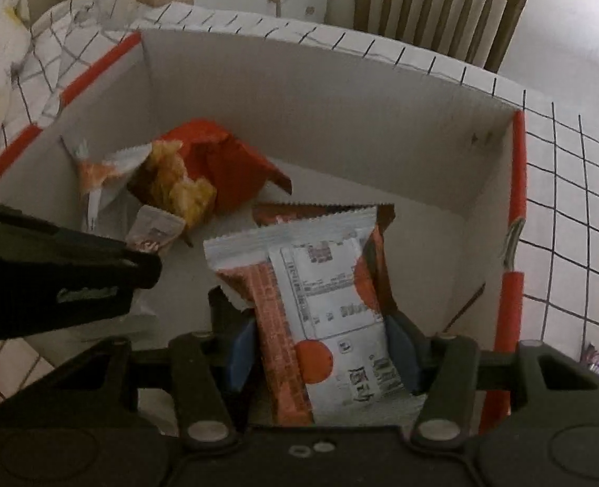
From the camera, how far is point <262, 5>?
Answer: 654 mm
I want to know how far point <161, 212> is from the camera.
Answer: 198 mm
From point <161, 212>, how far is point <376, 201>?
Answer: 148 mm
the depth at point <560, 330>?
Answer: 219 mm
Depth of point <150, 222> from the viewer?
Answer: 196 mm
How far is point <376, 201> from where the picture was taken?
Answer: 273 mm
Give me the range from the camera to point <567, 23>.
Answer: 687 mm
